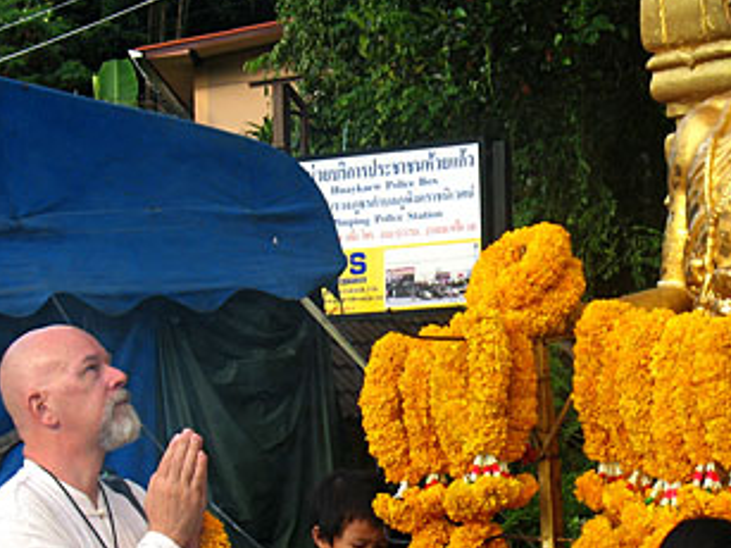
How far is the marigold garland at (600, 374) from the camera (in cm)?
380.7
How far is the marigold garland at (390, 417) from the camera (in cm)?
390.0
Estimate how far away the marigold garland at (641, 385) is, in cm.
364.6
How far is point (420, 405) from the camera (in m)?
3.883
